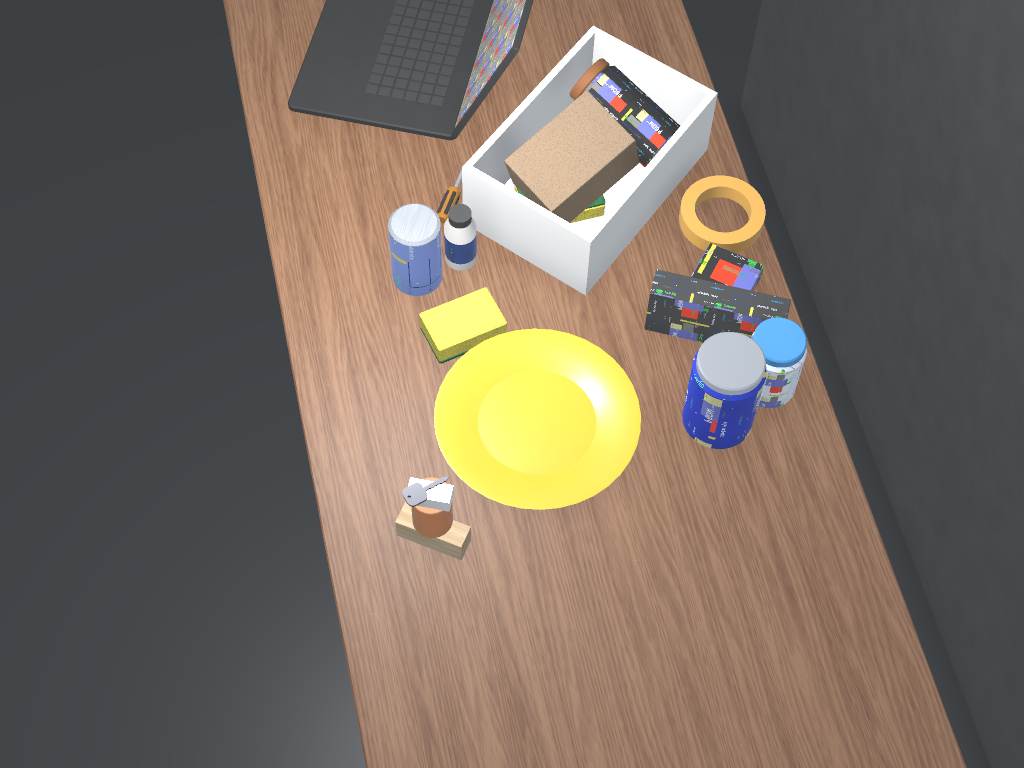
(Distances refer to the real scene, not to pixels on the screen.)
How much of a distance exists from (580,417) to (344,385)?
30.2cm

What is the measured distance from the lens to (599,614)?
196.1 cm

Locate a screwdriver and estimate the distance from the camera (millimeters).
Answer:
[449, 200], 2237 millimeters

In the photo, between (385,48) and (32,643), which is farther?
(32,643)

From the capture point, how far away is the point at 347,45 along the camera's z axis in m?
2.384

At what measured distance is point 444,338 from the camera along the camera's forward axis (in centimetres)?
210.9

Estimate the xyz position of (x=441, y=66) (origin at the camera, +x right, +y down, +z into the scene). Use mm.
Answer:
(-100, -451, 2366)

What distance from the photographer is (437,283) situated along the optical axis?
2.177 meters

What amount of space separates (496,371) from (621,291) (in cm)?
20.8

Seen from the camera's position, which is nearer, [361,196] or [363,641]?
[363,641]

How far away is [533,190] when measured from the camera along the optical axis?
2142mm

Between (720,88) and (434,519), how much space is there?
1.644 metres

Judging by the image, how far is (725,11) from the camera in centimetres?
340.5

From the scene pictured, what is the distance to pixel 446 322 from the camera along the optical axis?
2121 millimetres

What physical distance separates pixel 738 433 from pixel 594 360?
210 millimetres

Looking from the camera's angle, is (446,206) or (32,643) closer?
(446,206)

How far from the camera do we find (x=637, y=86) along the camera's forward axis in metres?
2.214

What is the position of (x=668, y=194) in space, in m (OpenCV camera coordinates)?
(0.213, -0.258, 2.267)
